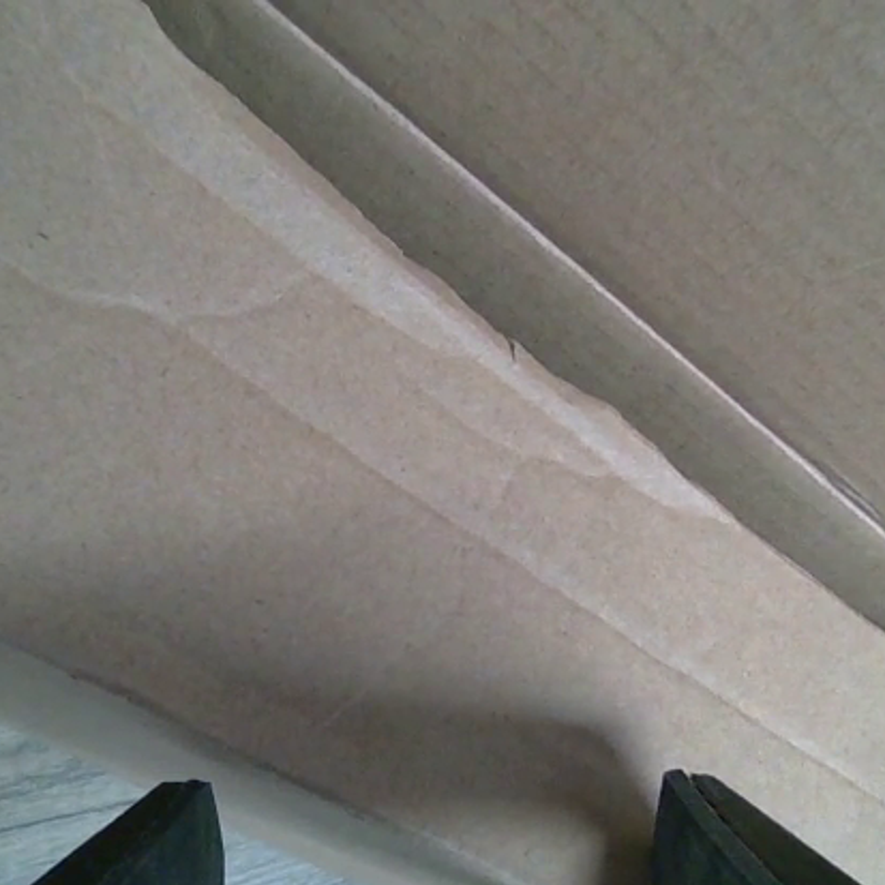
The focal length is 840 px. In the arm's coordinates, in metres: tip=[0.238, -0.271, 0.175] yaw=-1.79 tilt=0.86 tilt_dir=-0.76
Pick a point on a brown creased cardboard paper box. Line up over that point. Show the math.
Brown creased cardboard paper box: at (127, 448)
Going straight down, the gripper lands at: (438, 827)
Offset right in the picture: about -0.039 m
Offset up in the picture: about 0.035 m
Picture right, in the arm's axes = (cos(yaw), sin(yaw)) = (cos(-1.79), sin(-1.79)) = (-0.217, -0.976)
Picture up, in the arm's axes = (-sin(yaw), cos(yaw)) = (0.976, -0.217)
Move = offset right * picture right + offset up * picture up = -0.039 * (-0.217, -0.976) + 0.035 * (0.976, -0.217) = (0.043, 0.030) m
New position = tip + move = (0.238, -0.271) + (0.043, 0.030) = (0.281, -0.241) m
Distance to move = sqrt(0.043^2 + 0.030^2) = 0.052 m
Already lined up (within 0.02 m)? 0.052 >= 0.02, so no
